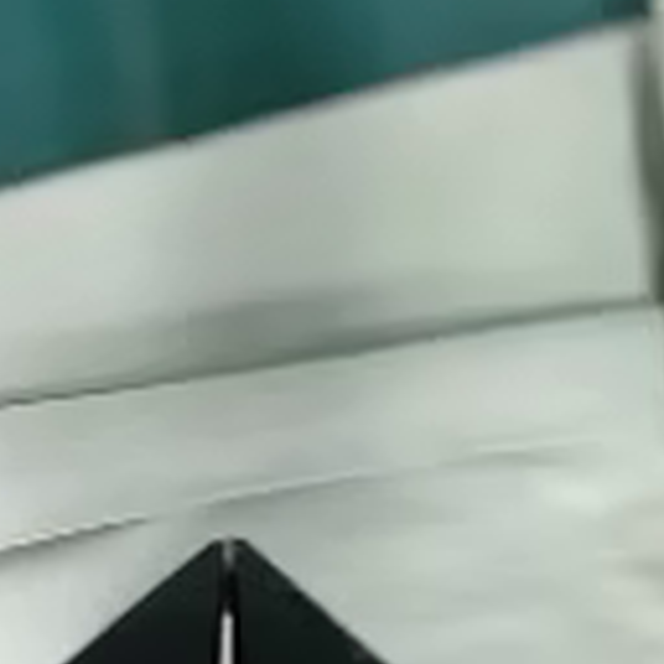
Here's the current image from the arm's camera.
(1) Give me the range from the camera to the spot at pixel x=298, y=339. [cm] Just the number.
Solution: 34.1
(2) Estimate how far from the lens the spot at pixel x=645, y=614 is. [cm] Just the number.
Solution: 35.3
(3) At what distance from the camera does the spot at pixel x=334, y=490 appear in cm? Just the number.
Solution: 34.2
(4) Estimate the distance between the camera and the spot at pixel x=256, y=241. [cm] Just the number.
Solution: 33.8
(5) Estimate the distance between the camera and the spot at pixel x=656, y=324. [cm] Just the number.
Solution: 35.6
(6) Compute the depth of the spot at pixel x=49, y=277 in camera coordinates. [cm] Just the number.
Solution: 32.8
(7) Estimate the distance between the camera and the spot at pixel x=64, y=313. [cm] Just the number.
Solution: 33.0
